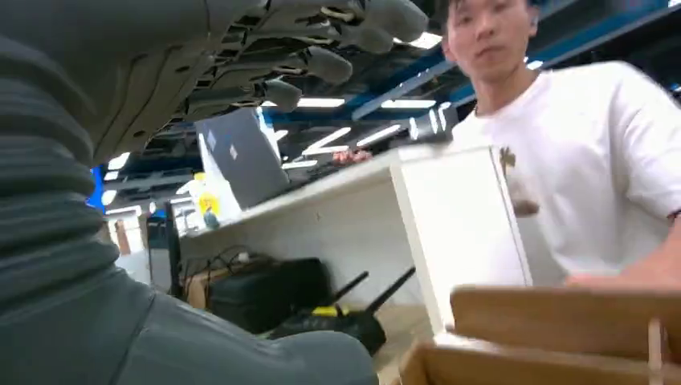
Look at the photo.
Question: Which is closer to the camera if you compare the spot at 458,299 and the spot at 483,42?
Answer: the spot at 458,299

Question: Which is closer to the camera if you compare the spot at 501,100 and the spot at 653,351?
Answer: the spot at 653,351

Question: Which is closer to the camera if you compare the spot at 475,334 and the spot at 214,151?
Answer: the spot at 475,334

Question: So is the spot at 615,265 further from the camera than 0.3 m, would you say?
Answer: yep

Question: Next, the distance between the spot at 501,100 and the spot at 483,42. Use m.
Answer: 0.135 m

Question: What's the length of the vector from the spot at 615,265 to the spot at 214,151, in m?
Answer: 0.802 m

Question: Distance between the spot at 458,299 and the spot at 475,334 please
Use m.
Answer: 0.021 m

